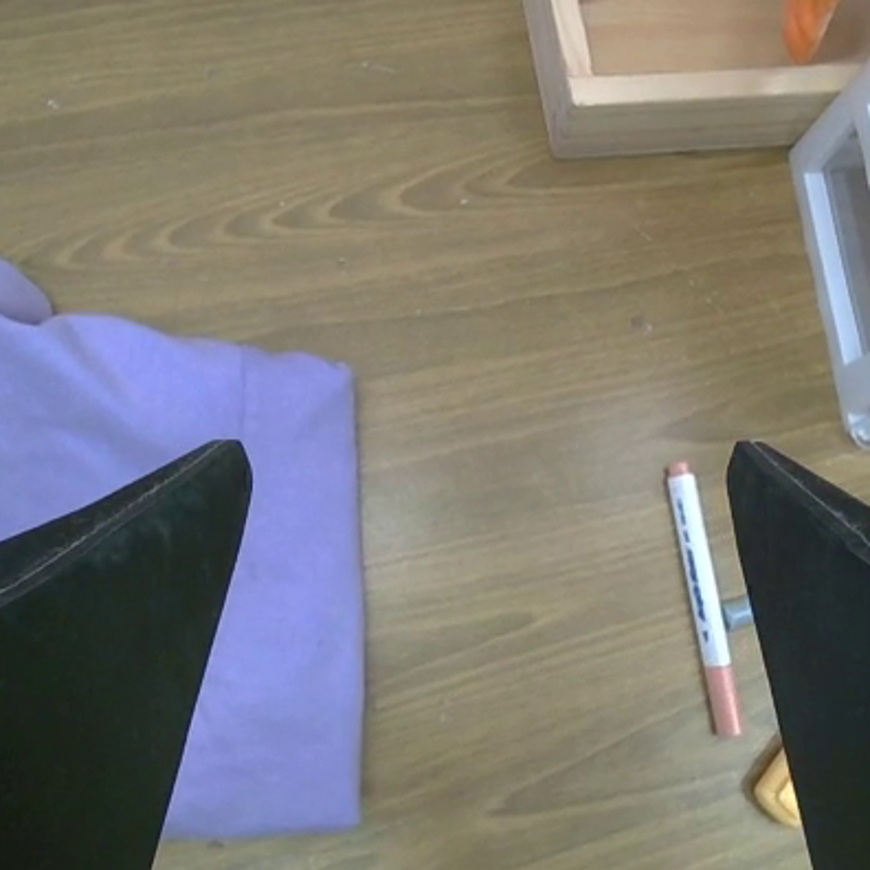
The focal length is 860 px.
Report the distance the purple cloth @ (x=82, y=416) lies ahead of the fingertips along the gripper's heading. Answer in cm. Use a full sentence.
The approach-axis offset between the TCP and the purple cloth @ (x=82, y=416) is 11.7 centimeters.

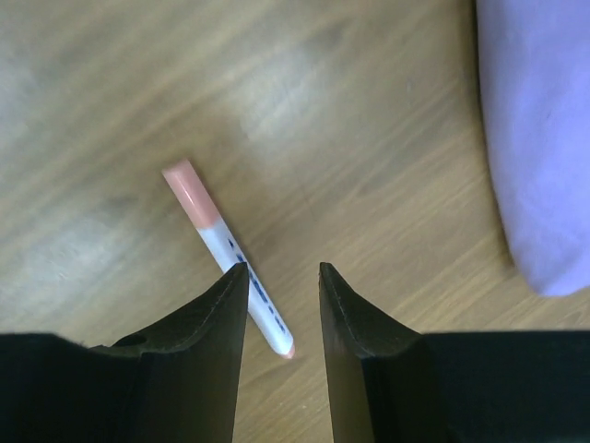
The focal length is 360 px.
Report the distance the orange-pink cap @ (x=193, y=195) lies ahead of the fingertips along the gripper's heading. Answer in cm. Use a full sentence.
The approach-axis offset between the TCP and the orange-pink cap @ (x=193, y=195) is 3.3 centimeters.

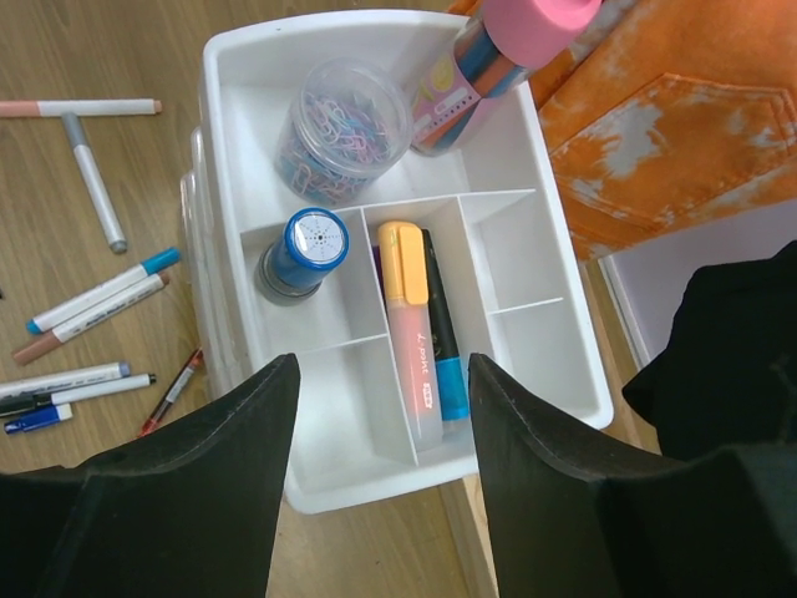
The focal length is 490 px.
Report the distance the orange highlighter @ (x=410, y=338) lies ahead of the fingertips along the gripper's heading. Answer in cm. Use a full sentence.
The approach-axis offset between the TCP and the orange highlighter @ (x=410, y=338) is 6.4 centimeters.

